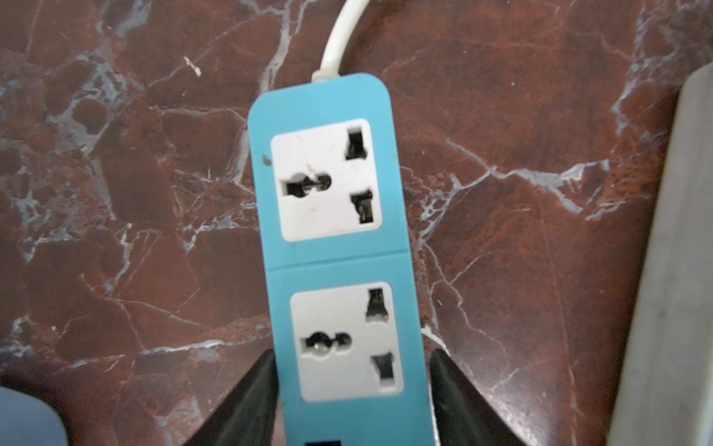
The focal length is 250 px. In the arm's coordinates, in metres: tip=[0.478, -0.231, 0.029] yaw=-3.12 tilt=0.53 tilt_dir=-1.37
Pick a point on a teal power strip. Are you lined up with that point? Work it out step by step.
Teal power strip: pixel (340, 276)
Going straight down, the gripper lands at: (353, 366)
Gap right in the image ≈ -0.003 m
Gap up in the image ≈ 0.034 m
Image right, in the arm's axes = (cos(yaw), sin(yaw)) = (cos(-3.12), sin(-3.12)) = (-1.000, -0.022)
Image up, in the arm's axes = (-sin(yaw), cos(yaw)) = (0.022, -1.000)
Move = gap right × image right + gap up × image up = -0.003 × (-1.000, -0.022) + 0.034 × (0.022, -1.000) = (0.004, -0.034) m
New position = tip + move = (0.478, -0.231) + (0.004, -0.034) = (0.482, -0.265) m
Length of the move = √(0.004² + (-0.034)²) = 0.034 m
Lined up (within 0.02 m)? 0.034 ≥ 0.02, so no
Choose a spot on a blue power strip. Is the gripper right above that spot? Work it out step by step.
Blue power strip: pixel (370, 256)
Going straight down, the gripper lands at: (353, 366)
Gap right in the image ≈ 0.007 m
Gap up in the image ≈ 0.040 m
Image right, in the arm's axes = (cos(yaw), sin(yaw)) = (cos(-3.12), sin(-3.12)) = (-1.000, -0.022)
Image up, in the arm's axes = (-sin(yaw), cos(yaw)) = (0.022, -1.000)
Move = gap right × image right + gap up × image up = 0.007 × (-1.000, -0.022) + 0.040 × (0.022, -1.000) = (-0.006, -0.040) m
New position = tip + move = (0.478, -0.231) + (-0.006, -0.040) = (0.472, -0.271) m
Length of the move = √((-0.006)² + (-0.040)²) = 0.040 m
Lined up (within 0.02 m)? 0.040 ≥ 0.02, so no
